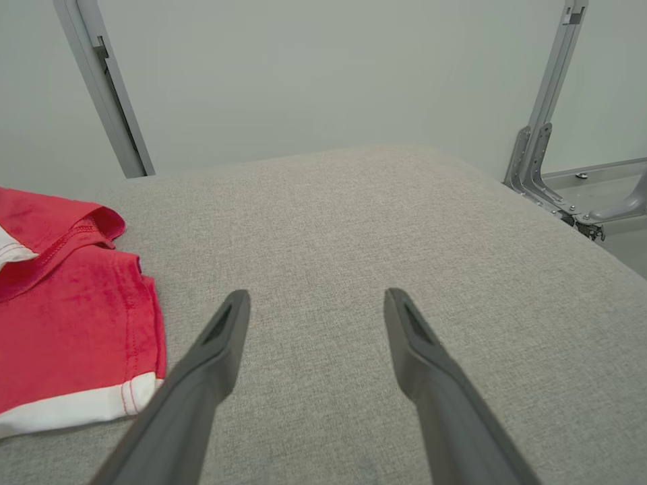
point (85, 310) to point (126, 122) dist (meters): 0.596
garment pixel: (13, 316)
